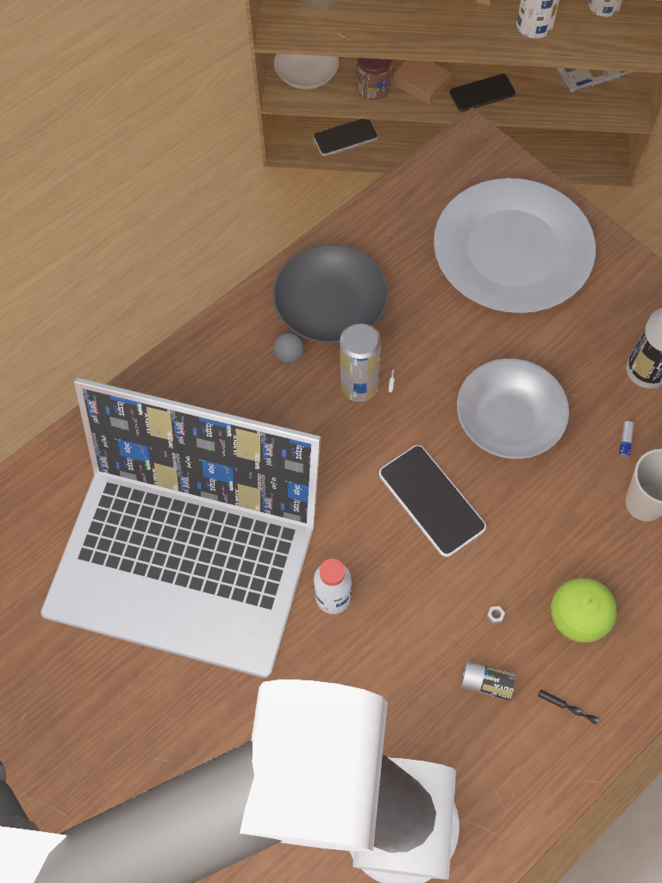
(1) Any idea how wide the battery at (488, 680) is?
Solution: 0.03m
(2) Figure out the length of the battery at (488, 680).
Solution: 0.06m
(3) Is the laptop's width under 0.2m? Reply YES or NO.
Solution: NO
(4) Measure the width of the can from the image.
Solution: 0.05m
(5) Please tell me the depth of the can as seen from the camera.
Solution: 1.34m
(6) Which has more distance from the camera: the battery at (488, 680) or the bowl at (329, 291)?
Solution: The bowl
